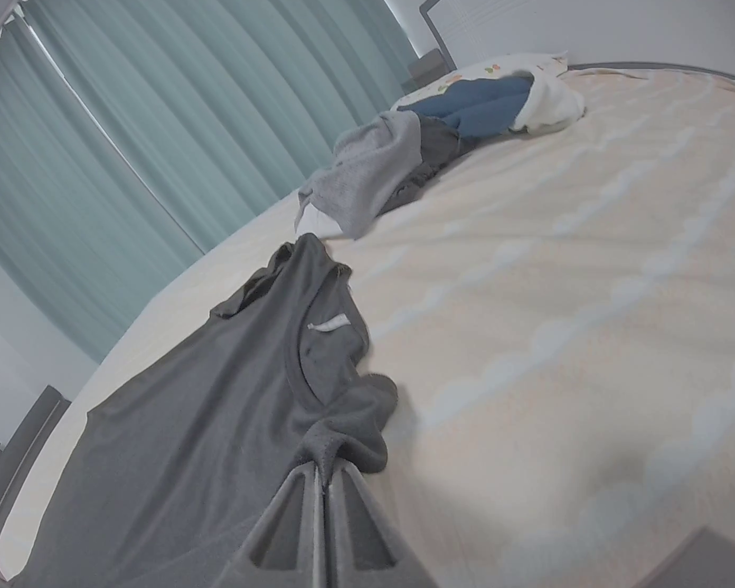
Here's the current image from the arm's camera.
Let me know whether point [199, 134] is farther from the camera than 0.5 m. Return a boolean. true
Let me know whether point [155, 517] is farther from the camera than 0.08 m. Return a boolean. true
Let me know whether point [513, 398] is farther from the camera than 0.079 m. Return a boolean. true
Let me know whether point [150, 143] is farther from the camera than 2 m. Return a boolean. false
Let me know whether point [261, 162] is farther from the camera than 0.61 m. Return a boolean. true
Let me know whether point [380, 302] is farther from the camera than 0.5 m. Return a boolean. false
